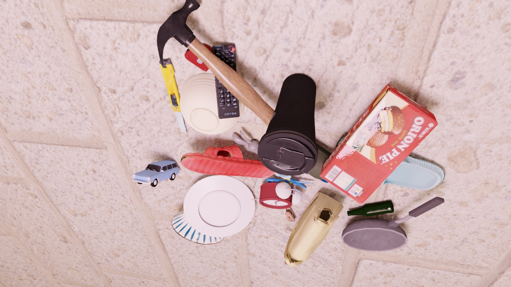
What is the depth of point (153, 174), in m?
0.961
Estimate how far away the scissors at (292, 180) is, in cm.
96.8
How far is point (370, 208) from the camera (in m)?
0.984
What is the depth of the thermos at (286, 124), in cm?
70.7
